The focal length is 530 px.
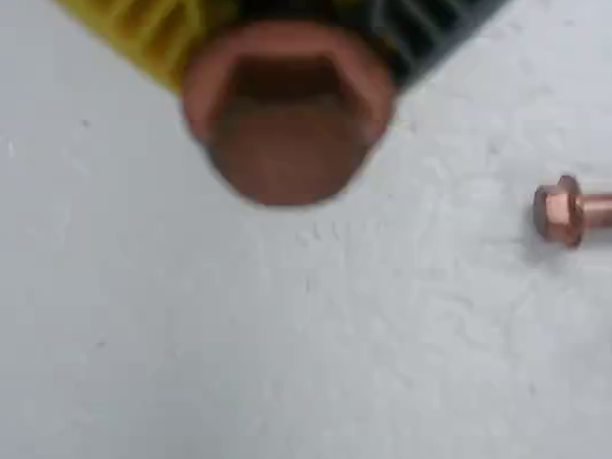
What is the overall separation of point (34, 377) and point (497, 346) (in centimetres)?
25.7

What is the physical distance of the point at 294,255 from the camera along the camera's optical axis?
12.01 inches

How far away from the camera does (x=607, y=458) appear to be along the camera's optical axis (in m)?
0.282

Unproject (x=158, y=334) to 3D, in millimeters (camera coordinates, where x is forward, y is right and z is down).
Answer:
(296, -83, 58)

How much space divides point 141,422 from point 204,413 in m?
0.035

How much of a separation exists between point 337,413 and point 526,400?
103 mm

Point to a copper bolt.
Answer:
(289,108)

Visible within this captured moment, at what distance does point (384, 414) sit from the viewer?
28.8cm

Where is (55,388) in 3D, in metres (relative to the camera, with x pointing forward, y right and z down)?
(0.291, -0.138, 0.087)

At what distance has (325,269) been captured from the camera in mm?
304

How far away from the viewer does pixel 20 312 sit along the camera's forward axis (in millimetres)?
300

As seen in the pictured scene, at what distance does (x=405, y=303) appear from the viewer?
30.1 centimetres

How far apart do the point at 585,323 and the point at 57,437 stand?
296 mm

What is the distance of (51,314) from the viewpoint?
299mm

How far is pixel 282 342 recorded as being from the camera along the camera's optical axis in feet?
0.971
